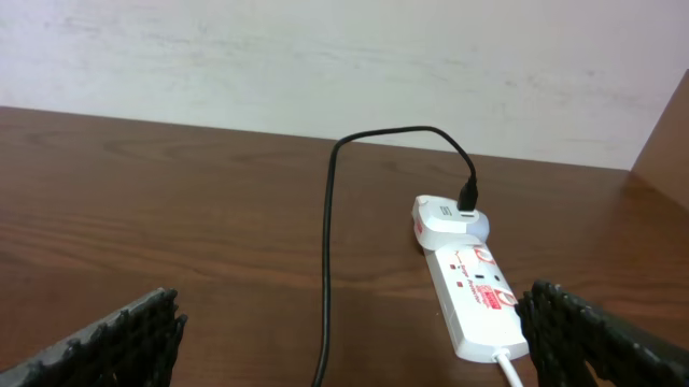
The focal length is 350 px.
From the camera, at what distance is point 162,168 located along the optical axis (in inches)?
18.60

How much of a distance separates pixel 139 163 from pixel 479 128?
0.550m

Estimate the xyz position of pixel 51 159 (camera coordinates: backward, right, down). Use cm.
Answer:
(-46.9, -39.3, -4.4)

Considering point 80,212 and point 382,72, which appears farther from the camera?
point 382,72

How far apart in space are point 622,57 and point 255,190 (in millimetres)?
611

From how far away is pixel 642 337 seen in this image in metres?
0.064

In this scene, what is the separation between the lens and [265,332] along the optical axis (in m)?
0.272

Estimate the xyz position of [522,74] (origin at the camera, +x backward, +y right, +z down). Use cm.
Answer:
(-57.3, 29.9, -19.4)

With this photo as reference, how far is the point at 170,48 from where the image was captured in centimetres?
55.3

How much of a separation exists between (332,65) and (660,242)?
0.514m

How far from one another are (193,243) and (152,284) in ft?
0.193

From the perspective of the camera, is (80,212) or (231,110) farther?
(231,110)

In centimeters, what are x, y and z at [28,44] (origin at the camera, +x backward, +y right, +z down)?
(-55.1, -49.7, -23.4)

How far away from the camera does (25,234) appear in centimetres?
34.2

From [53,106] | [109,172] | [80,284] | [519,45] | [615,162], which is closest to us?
[80,284]

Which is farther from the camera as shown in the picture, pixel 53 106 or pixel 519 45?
pixel 53 106

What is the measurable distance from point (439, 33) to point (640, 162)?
0.439 metres

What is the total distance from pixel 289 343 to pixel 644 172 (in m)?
0.688

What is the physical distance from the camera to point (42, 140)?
20.13 inches

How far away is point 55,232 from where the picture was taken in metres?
0.347

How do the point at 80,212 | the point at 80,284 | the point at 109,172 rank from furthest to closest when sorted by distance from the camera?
the point at 109,172 > the point at 80,212 > the point at 80,284

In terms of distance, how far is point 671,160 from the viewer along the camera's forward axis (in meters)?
0.562

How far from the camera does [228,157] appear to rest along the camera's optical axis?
0.517 metres
